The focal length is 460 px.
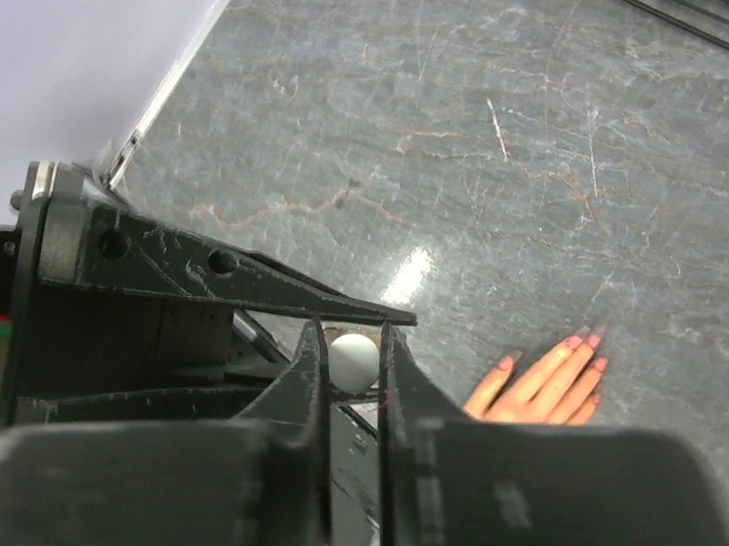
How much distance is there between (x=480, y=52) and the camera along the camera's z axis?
0.469m

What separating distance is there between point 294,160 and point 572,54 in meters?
0.303

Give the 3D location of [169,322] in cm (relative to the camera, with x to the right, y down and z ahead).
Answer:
(-6.6, 1.7, 15.7)

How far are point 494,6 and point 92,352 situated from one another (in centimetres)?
50.0

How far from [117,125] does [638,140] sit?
25.04 inches

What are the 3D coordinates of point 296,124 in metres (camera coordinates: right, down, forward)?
(-0.077, -0.169, 0.523)

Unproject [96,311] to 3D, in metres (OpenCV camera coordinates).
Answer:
(-0.074, 0.011, 0.126)

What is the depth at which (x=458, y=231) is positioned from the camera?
0.457m

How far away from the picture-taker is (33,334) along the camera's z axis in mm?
110

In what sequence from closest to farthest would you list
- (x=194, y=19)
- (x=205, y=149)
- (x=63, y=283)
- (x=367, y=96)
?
(x=63, y=283) < (x=367, y=96) < (x=205, y=149) < (x=194, y=19)

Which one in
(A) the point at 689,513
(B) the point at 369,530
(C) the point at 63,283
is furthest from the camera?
(B) the point at 369,530

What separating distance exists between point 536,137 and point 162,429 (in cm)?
47.0

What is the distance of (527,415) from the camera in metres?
0.395

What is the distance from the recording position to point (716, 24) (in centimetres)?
40.6

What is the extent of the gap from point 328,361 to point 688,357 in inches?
15.86

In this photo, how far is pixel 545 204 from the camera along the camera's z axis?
0.436 m

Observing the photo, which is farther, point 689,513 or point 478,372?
point 478,372

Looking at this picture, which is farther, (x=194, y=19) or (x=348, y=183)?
(x=194, y=19)

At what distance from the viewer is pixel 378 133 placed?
0.493 meters

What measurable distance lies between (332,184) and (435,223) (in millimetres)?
122

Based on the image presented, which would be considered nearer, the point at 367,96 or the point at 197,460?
the point at 197,460

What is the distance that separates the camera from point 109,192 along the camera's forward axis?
59.6cm

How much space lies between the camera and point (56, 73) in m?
0.533
